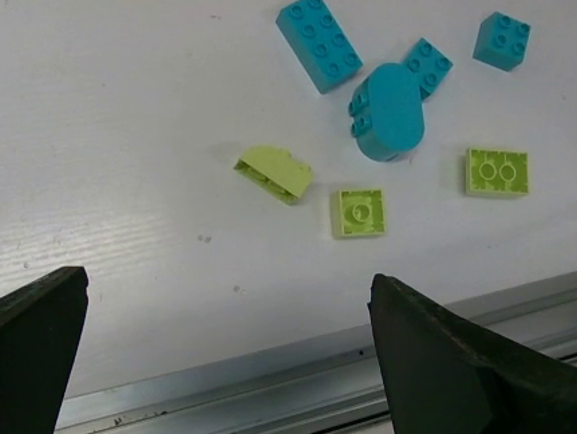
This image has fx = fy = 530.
What's the camera's distance to the surface at (558, 127)?
About 0.434 meters

In this picture, how far from the camera is the surface at (166, 52)?
About 0.365 meters

In terms of depth, which comes first from the camera: the surface at (380, 241) or the surface at (127, 339)?
The surface at (127, 339)

ok so the surface at (137, 212) and the surface at (374, 50), which one is further away from the camera in this shot
The surface at (374, 50)

If you stretched a string from the surface at (166, 52) straight to the surface at (137, 212), how long would it be?
About 0.115 meters

What's the camera depth reading for the surface at (236, 59)?
About 0.376 meters

The surface at (374, 50) is how far from the surface at (236, 59)?
About 0.106 meters

